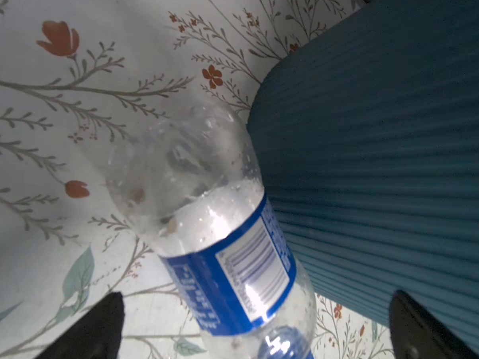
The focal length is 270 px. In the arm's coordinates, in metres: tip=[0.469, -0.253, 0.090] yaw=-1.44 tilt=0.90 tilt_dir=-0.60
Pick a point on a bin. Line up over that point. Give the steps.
Bin: pixel (452, 163)
Spot straight below the gripper: (227, 297)
Error right in the picture ≈ 0.040 m
Error up in the picture ≈ 0.045 m
Picture right, in the arm's axes = (cos(yaw), sin(yaw)) = (cos(-1.44), sin(-1.44)) = (0.130, -0.991)
Picture up, in the arm's axes = (-sin(yaw), cos(yaw)) = (0.991, 0.130)
Move = error right × picture right + error up × picture up = 0.040 × (0.130, -0.991) + 0.045 × (0.991, 0.130) = (0.050, -0.034) m
Target = tip + move = (0.469, -0.253) + (0.050, -0.034) = (0.519, -0.287) m
Distance to move = √(0.050² + (-0.034)²) = 0.060 m
Lined up already (within 0.02 m)? 0.060 ≥ 0.02, so no
